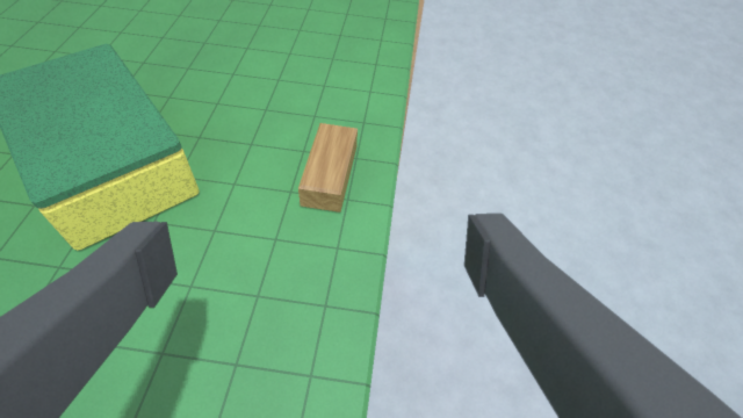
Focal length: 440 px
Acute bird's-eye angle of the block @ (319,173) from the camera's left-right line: 81°
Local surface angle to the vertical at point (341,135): 90°
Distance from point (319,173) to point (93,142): 10 cm
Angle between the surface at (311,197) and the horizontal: 90°
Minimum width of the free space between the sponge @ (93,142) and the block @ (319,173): 5 cm
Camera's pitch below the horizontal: 53°
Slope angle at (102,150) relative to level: 0°
